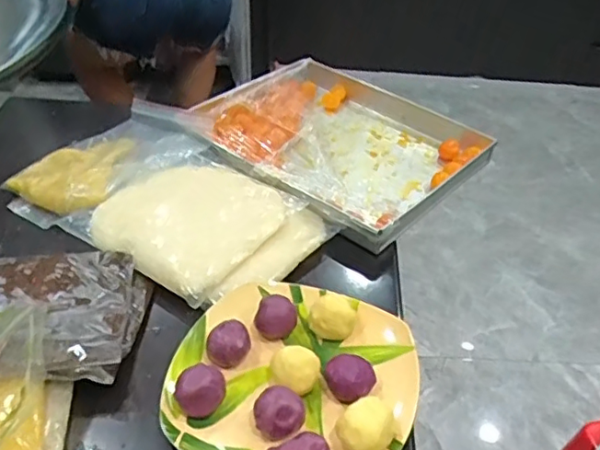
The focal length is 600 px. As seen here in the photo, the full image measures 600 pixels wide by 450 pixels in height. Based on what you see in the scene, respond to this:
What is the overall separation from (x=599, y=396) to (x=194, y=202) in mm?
1250

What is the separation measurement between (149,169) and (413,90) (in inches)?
89.10

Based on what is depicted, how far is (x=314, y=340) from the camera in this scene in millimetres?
592

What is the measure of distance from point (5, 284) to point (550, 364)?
1380 millimetres

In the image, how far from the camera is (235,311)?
605mm

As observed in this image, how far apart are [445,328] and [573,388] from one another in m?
0.357

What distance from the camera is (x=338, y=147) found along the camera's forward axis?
2.870 ft

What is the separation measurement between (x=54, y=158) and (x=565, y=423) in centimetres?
129.0

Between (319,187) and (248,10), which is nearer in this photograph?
(319,187)

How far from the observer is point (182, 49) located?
79.69 inches

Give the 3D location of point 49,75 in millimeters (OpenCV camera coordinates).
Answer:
(-1109, -665, 2697)

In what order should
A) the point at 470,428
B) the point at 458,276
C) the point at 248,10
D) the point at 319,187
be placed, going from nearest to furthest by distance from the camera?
the point at 319,187, the point at 470,428, the point at 458,276, the point at 248,10

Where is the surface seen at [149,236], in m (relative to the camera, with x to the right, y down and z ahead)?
(-0.167, 0.012, 0.673)

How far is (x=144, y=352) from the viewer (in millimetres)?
583

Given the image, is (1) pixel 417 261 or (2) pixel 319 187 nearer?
(2) pixel 319 187

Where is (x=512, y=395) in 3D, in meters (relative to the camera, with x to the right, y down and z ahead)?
(0.529, 0.425, 1.460)

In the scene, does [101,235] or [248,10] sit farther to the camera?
[248,10]

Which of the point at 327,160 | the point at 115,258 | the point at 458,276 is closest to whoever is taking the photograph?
the point at 115,258

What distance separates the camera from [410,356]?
56.5 cm

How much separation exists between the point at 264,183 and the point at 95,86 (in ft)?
4.296

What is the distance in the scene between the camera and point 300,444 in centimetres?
47.0

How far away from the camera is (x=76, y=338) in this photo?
0.547m

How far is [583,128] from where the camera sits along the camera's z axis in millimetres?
2520
